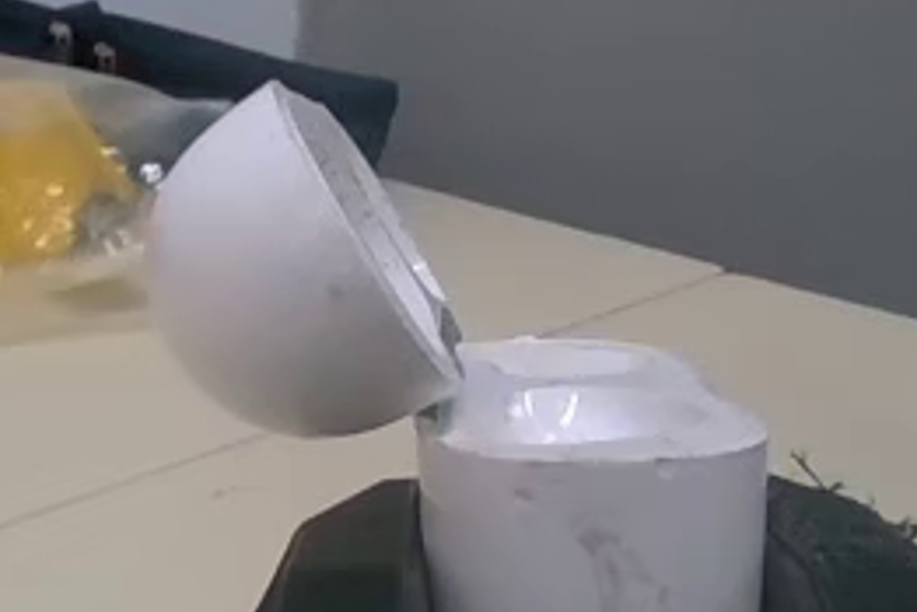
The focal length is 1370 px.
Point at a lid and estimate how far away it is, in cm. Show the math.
Position in the image: (292, 288)
Endpoints: (202, 139), (370, 429)
Apparent span = √((370 − 202)² + (429 − 139)²) = 335 px
Real span ≈ 2.0 cm
Distance = focal length × real span ÷ apparent span = 1370 × 2.0 ÷ 335 = 8.2 cm
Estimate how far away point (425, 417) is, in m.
0.083
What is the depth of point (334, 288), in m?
0.079
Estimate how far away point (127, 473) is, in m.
0.391
